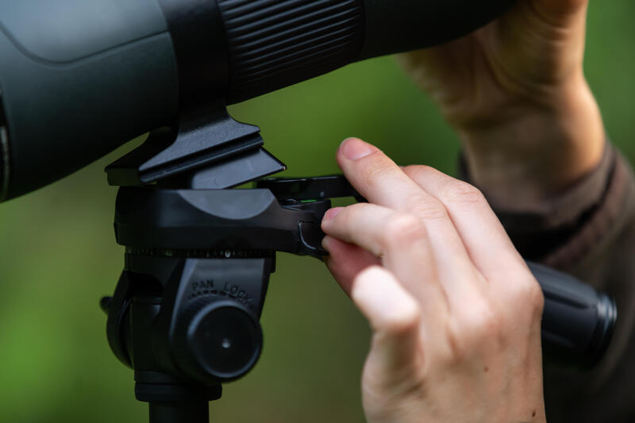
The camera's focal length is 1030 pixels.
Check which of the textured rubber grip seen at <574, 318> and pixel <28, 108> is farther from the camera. textured rubber grip seen at <574, 318>
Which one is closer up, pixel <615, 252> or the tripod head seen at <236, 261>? tripod head seen at <236, 261>
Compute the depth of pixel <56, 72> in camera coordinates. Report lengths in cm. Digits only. 30.5
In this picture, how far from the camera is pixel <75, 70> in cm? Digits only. 30.8
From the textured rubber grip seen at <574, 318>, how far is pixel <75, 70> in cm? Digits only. 19.2
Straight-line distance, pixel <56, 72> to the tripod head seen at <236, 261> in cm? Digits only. 8.0
